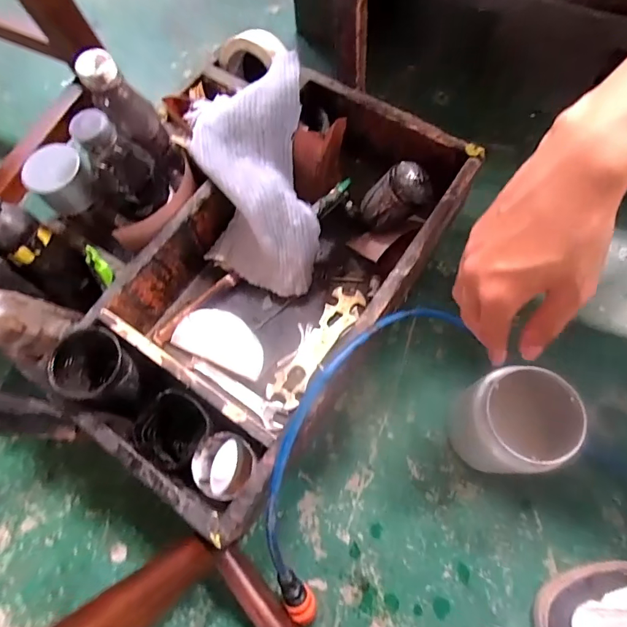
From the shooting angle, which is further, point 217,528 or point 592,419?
point 592,419

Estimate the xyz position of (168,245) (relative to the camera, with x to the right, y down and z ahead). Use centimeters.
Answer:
(-15.6, -7.3, 44.8)

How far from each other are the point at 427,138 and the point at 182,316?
349 millimetres

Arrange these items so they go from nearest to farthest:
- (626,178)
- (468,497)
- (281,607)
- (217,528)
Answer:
(626,178) < (217,528) < (281,607) < (468,497)

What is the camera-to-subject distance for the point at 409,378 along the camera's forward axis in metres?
0.490

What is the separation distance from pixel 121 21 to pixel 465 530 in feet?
3.220

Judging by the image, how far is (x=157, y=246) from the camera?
440mm

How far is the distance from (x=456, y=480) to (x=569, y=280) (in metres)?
0.283

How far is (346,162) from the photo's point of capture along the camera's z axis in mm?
604

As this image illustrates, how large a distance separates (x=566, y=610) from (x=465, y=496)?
0.119m

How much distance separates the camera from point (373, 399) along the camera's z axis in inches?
19.14

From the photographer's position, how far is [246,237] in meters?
0.507

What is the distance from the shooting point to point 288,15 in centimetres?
73.9

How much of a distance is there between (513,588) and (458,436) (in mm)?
150

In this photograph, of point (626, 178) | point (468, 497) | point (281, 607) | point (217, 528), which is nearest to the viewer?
point (626, 178)

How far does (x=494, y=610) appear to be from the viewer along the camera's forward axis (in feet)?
1.339

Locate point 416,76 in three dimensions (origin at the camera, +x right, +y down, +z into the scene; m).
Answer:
(0.164, -0.379, 0.665)

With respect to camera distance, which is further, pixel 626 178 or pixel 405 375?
pixel 405 375

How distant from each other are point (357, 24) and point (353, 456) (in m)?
0.459

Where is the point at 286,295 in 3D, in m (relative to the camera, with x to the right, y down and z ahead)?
(-0.033, -0.022, 0.506)

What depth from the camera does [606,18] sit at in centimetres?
47.5

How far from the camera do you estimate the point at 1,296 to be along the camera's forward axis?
359 millimetres

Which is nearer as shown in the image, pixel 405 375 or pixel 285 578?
pixel 285 578
